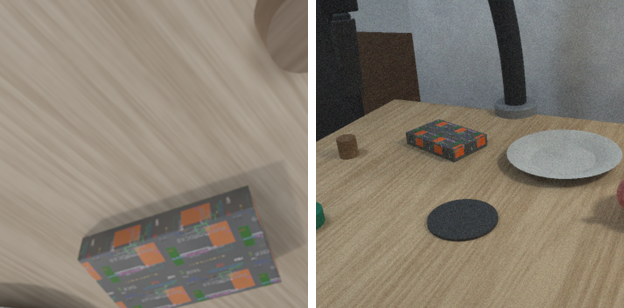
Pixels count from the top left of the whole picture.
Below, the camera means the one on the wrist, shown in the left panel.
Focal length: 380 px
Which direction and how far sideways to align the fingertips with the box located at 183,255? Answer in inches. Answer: 0.8 inches right
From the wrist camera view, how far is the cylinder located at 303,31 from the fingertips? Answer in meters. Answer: 0.128 meters
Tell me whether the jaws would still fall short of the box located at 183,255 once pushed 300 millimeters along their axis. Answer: Nope
